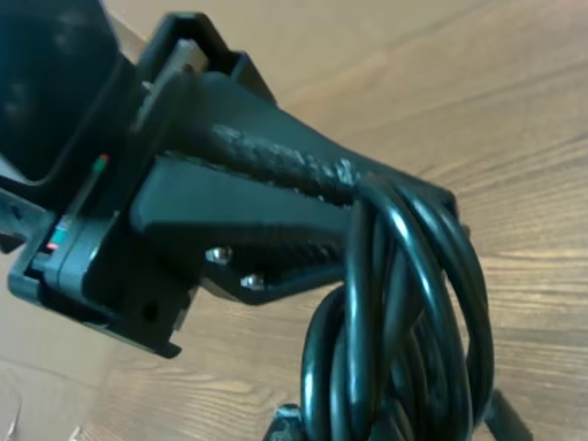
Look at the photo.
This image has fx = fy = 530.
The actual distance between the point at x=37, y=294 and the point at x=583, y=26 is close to 57.8 cm.
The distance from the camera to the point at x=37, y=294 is 14.1 cm.
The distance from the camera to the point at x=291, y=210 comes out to 13.4 cm.
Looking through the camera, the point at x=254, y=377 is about 65.3 cm away.
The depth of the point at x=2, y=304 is 90.9 cm.
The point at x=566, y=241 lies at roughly 42.1 cm from the camera.
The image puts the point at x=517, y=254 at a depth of 45.1 cm.
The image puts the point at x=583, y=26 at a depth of 52.6 cm.
